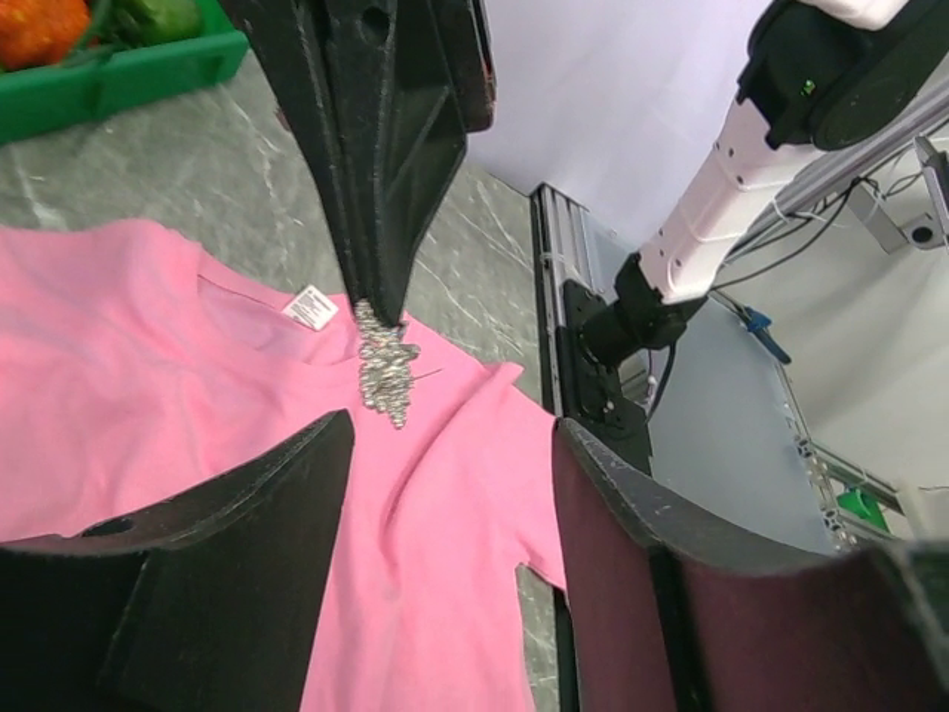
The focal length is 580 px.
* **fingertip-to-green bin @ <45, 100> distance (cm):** 40.1
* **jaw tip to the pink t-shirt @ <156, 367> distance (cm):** 28.5
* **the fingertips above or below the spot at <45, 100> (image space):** below
